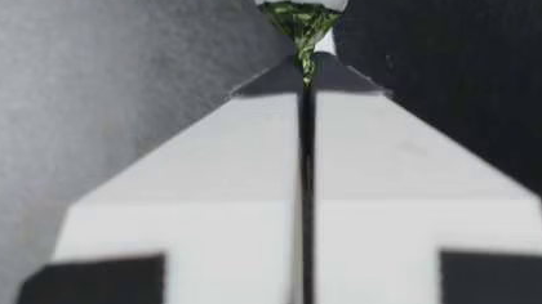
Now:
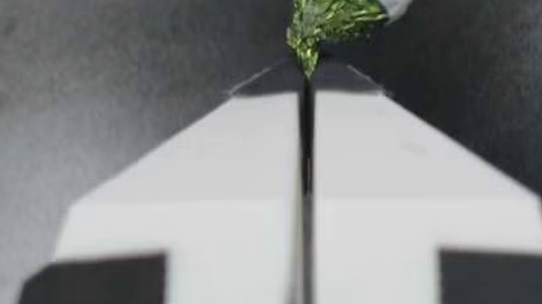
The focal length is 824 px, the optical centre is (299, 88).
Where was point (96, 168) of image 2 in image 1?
out of view
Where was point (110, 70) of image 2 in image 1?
out of view
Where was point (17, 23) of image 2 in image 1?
out of view
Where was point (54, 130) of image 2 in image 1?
out of view
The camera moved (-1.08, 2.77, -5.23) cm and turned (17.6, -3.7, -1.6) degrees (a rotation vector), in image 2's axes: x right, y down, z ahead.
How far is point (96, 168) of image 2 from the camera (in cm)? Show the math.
In image 1: out of view, so can't triangulate
Depth ~ 40.0 cm
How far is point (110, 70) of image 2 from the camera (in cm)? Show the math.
In image 1: out of view, so can't triangulate
Depth ~ 41.9 cm
